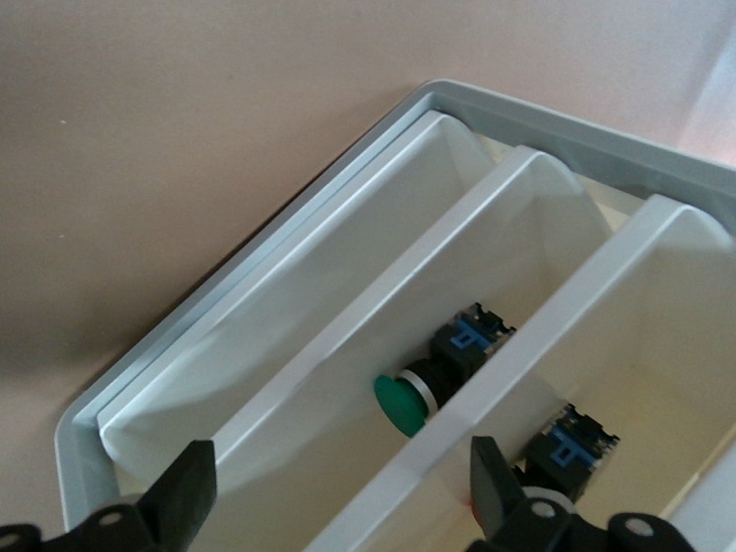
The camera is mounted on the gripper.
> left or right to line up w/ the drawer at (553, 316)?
right
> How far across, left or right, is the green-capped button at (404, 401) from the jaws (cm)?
2.6 right
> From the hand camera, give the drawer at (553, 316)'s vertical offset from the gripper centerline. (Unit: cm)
4.9 up
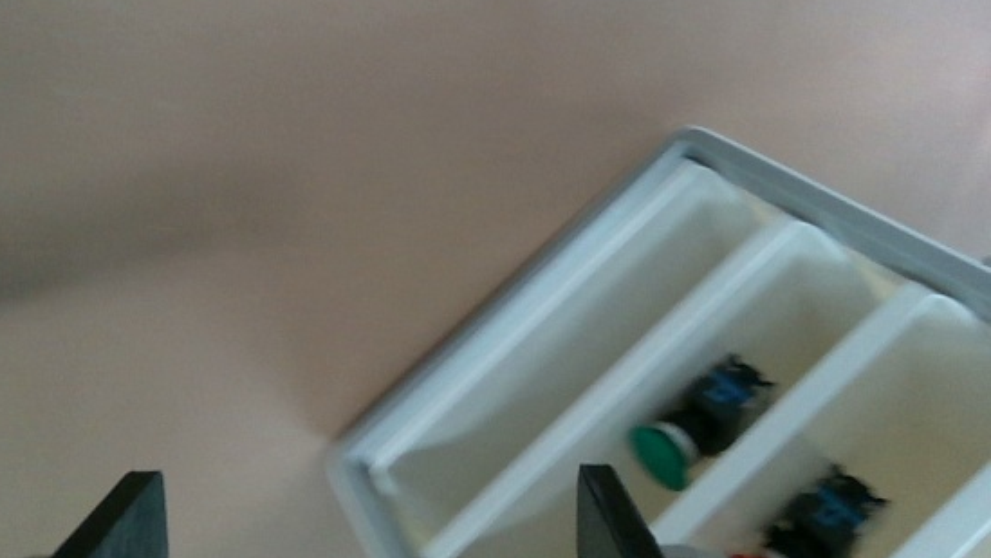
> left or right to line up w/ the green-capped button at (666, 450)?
right
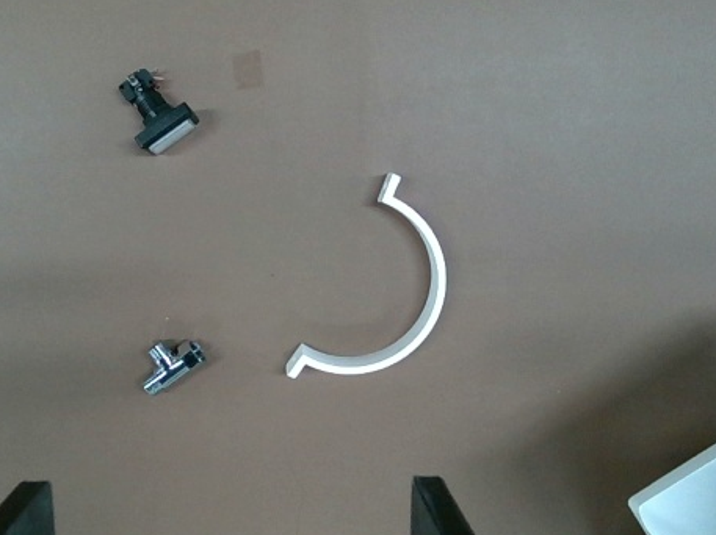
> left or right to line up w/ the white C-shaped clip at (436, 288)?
right
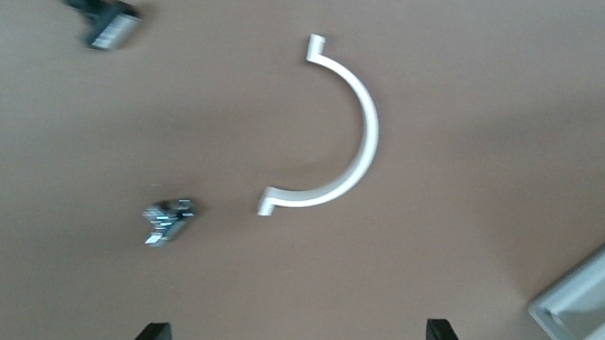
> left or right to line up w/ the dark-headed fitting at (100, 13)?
left
